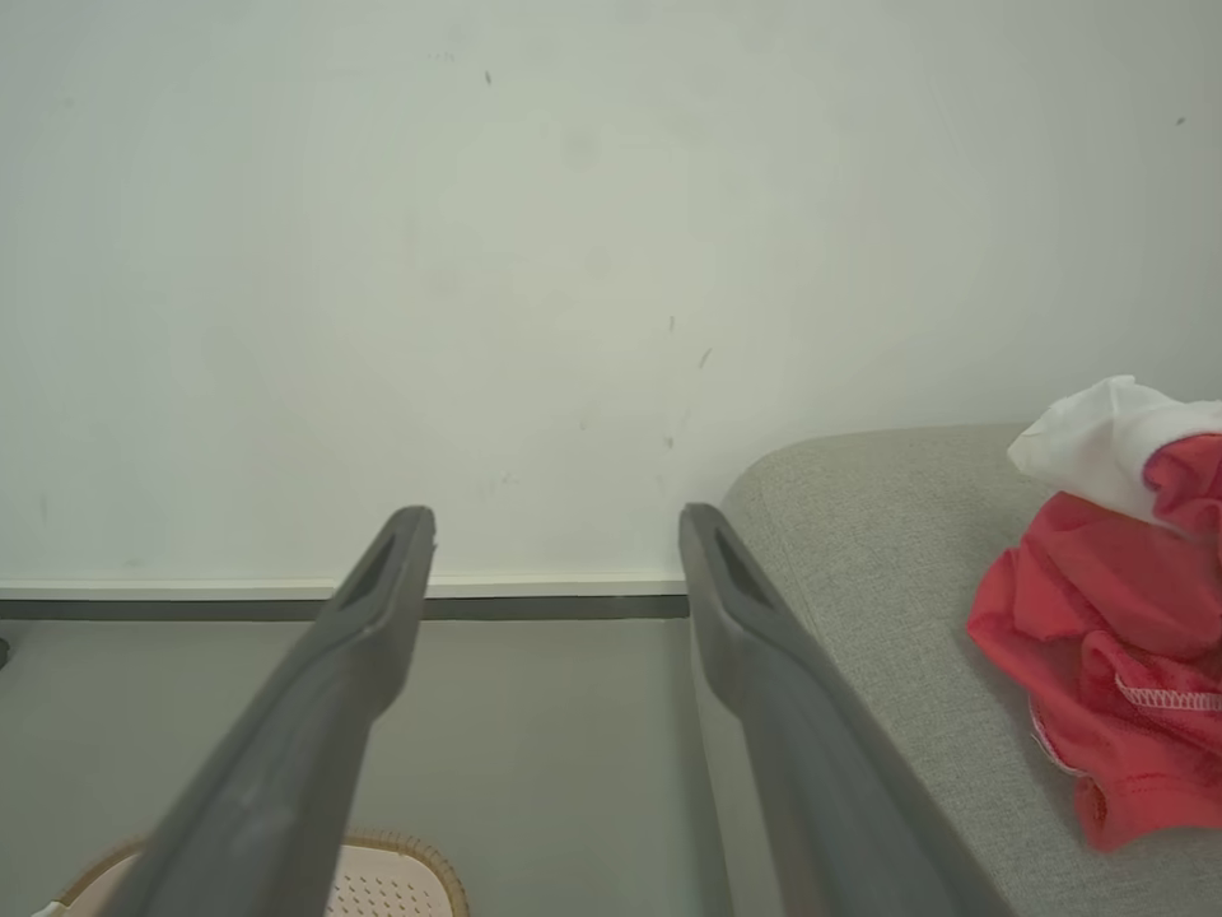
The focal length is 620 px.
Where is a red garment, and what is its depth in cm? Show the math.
Position in the image: (1202, 613)
Endpoints: (1180, 401), (1180, 825)
Apparent span = 825 - 401 = 424 px
Physical span ~ 15.0 cm
Distance from the camera = focal length * physical span / apparent span = 620 * 15.0 / 424 = 21.9 cm
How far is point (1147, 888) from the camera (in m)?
0.198
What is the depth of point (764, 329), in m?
0.582
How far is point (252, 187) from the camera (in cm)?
54.5
